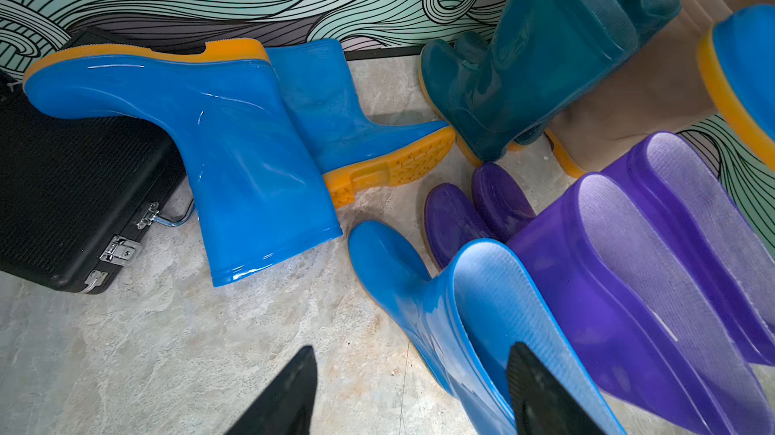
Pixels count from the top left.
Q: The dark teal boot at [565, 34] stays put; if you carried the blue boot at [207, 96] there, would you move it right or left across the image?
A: right
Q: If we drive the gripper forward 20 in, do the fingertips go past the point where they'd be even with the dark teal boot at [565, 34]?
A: yes
